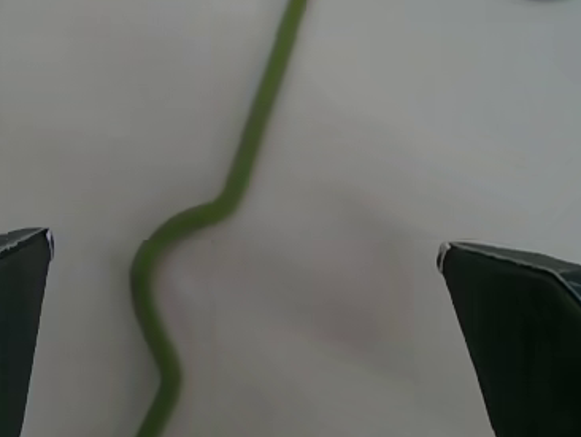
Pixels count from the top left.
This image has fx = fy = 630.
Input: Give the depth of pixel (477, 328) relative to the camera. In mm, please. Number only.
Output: 96
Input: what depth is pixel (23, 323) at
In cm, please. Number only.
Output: 8.1
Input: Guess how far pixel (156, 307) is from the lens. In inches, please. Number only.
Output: 5.2
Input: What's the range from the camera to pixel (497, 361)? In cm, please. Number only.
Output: 8.9
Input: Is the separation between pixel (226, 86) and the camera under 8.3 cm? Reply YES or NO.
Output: NO.
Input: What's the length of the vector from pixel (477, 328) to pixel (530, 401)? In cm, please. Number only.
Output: 1.6
